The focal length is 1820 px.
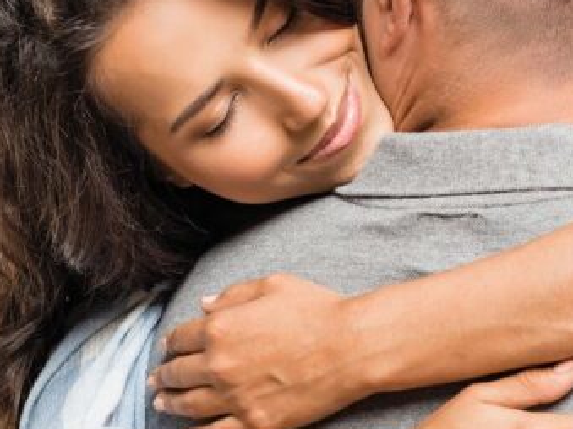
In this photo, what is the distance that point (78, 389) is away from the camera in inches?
46.3

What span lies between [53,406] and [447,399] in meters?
0.27

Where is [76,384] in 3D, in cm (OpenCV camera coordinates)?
(-14, 11, 118)

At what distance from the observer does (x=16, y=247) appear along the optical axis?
4.19 ft

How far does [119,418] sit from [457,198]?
0.92ft

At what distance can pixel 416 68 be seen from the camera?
44.2 inches

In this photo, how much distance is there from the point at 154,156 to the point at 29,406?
20 cm

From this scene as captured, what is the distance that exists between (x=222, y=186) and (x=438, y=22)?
0.22 metres

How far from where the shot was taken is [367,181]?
1.06m

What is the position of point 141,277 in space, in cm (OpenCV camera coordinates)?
(-10, 4, 126)

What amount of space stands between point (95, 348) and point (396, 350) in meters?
0.28

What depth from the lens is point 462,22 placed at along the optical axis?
1087mm

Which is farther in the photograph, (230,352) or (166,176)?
(166,176)

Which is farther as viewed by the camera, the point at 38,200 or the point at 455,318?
the point at 38,200

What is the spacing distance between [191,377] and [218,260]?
0.09 meters

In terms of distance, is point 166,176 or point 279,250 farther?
point 166,176

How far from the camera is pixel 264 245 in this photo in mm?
1107

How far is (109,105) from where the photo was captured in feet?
4.06

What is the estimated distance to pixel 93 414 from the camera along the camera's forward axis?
115cm

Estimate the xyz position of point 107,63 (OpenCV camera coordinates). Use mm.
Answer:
(-119, -101, 1209)

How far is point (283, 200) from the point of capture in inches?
51.8
